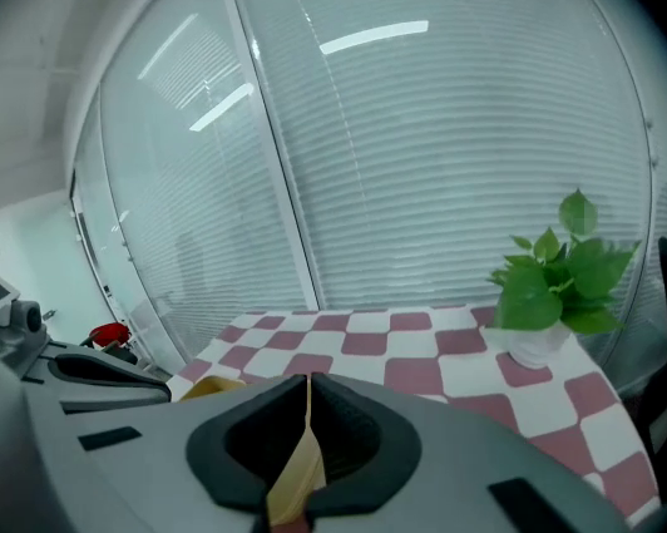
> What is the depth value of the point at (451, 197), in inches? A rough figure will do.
14 inches
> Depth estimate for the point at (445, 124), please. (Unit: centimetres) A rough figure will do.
31 centimetres
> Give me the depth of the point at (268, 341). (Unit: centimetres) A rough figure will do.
39 centimetres
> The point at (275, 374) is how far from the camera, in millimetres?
295 millimetres
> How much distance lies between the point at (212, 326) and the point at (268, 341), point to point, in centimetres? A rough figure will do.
51 centimetres
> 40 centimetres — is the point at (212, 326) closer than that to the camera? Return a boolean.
false
